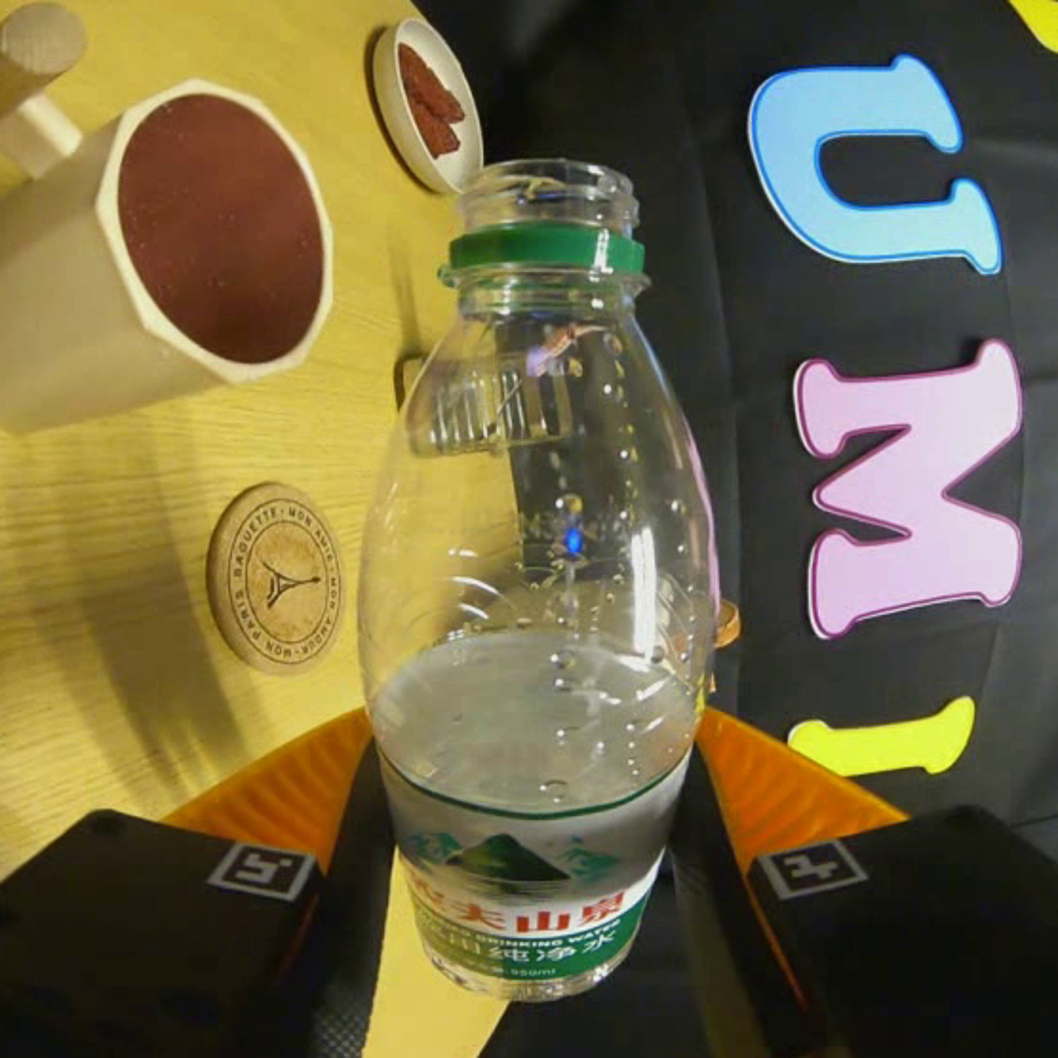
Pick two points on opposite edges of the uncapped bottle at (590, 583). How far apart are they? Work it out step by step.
Actual size ≈ 5.8 cm
Endpoints: (362, 576), (718, 587)
Apparent size = √((718 − 362)² + (587 − 576)²) = 356 px
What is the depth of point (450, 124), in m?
0.59
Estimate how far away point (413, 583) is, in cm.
9.2
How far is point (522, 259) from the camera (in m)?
0.09
